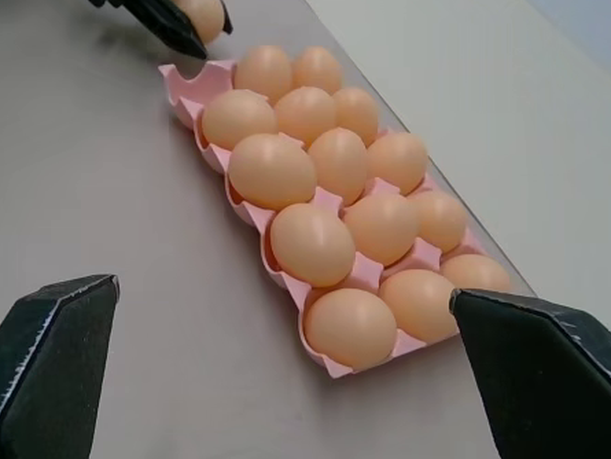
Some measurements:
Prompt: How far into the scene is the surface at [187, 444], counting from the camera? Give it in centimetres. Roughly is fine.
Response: 22cm.

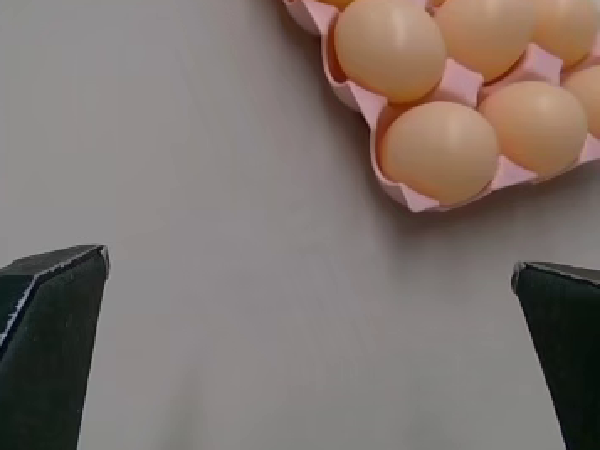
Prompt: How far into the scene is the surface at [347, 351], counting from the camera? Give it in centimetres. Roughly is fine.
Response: 22cm.

